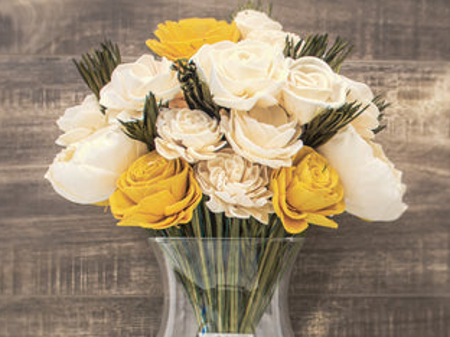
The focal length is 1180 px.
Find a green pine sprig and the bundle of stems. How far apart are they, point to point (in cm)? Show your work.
Green pine sprig: at (329, 123), depth ≈ 89.1 cm
Bundle of stems: at (228, 298), depth ≈ 91.5 cm
Offset in the image plane ≈ 15.3 cm
Depth offset = 91.5 − 89.1 = 2.4 cm
Total distance = √(offset in the image plane² + depth offset²) = √(15.3² + 2.4²) = 15.5 cm
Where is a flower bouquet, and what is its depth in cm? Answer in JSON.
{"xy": [228, 183], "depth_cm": 86.9}
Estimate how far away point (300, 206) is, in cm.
88.3
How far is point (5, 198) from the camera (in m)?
1.04
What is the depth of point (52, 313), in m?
1.05
